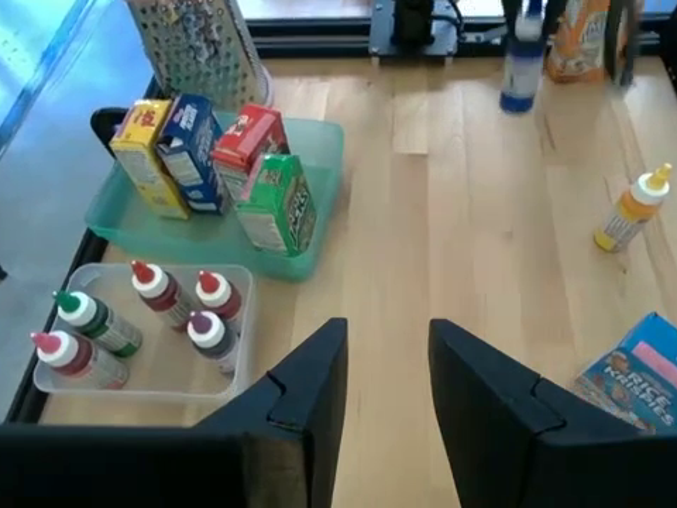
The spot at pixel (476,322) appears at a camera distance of four hundred sixty-four millimetres.
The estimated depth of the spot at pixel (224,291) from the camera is four hundred millimetres.
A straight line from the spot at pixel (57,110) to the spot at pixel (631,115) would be two thousand one hundred seventy-six millimetres long.
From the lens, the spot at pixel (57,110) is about one thousand nine hundred eighty-nine millimetres away.
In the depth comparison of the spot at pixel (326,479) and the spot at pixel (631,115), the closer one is the spot at pixel (326,479).
